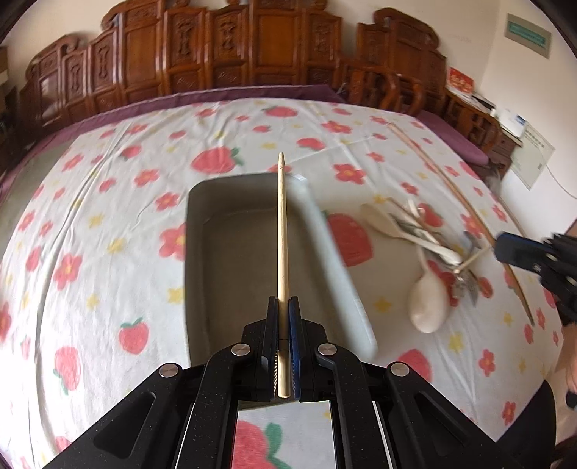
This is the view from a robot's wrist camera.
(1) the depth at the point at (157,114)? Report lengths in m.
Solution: I'd estimate 0.477 meters.
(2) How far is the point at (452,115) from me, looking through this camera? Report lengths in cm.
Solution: Around 109.8 centimeters.
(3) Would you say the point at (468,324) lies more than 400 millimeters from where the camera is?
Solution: no
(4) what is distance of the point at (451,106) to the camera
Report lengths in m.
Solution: Around 1.085 meters.
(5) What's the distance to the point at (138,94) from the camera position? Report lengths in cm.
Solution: It's about 88.0 centimeters away.
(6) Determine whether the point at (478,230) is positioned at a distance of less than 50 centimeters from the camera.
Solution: yes
